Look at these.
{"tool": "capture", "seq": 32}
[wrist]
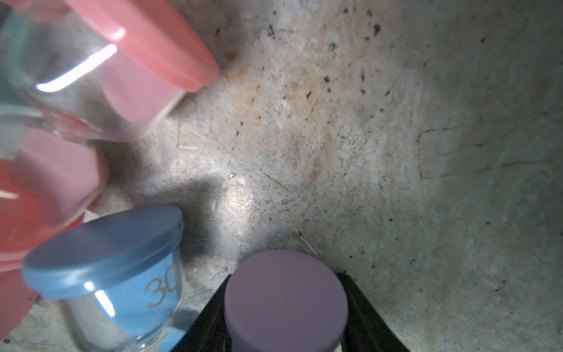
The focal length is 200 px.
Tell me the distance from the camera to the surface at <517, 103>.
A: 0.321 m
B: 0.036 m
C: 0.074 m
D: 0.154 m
C
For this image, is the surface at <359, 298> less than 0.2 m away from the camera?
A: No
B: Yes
B
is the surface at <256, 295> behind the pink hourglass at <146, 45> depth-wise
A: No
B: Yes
B
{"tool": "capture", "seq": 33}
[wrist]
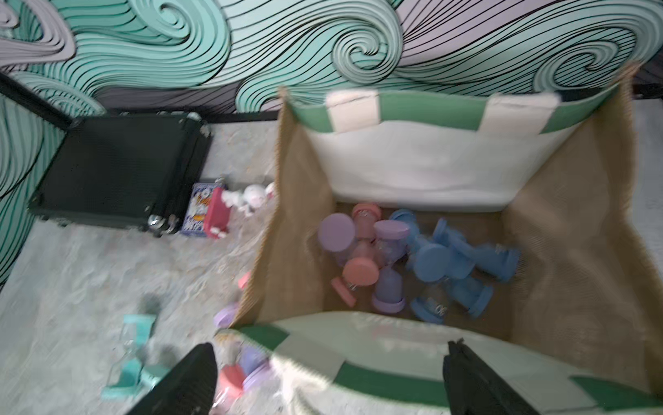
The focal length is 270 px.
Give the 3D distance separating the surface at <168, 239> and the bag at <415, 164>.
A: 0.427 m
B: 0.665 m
A
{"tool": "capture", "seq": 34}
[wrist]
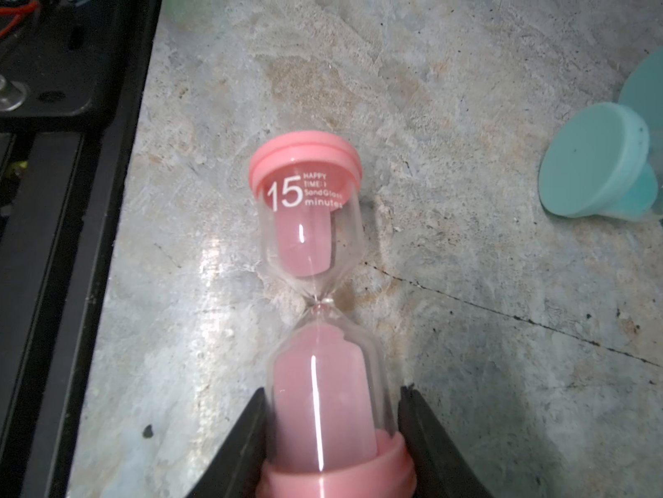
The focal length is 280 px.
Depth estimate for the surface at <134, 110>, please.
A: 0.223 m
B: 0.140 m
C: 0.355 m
B
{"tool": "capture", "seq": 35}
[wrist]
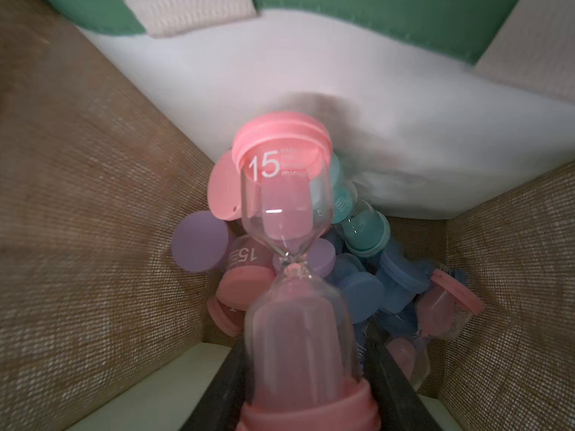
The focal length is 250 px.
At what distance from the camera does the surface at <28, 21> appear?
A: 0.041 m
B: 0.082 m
B
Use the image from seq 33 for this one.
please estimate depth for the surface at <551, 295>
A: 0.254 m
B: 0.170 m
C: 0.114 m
A
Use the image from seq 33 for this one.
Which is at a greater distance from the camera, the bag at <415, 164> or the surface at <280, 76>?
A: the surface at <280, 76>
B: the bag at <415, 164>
A
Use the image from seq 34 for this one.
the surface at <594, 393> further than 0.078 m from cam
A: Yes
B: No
A
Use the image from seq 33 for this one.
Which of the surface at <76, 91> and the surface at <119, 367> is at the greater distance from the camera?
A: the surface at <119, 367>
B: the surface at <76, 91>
B
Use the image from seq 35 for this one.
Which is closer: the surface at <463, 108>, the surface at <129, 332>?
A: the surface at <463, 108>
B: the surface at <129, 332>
A
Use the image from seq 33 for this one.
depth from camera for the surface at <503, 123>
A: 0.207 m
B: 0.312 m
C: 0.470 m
A
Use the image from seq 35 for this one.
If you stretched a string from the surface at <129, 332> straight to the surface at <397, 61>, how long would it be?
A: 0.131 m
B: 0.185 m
B
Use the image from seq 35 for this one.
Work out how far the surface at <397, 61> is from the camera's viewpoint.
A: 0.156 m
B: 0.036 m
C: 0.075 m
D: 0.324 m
C
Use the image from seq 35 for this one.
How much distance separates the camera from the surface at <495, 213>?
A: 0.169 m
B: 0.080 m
A
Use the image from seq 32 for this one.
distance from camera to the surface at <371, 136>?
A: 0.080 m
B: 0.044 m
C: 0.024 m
A
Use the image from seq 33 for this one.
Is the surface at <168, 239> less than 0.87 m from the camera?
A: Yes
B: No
A
